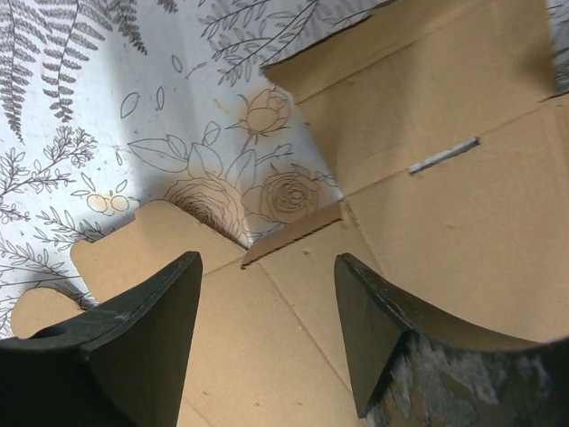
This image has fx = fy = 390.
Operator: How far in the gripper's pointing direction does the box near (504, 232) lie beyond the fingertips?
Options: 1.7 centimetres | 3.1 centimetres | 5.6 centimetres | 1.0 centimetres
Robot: 3.1 centimetres
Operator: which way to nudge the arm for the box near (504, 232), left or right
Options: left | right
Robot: right
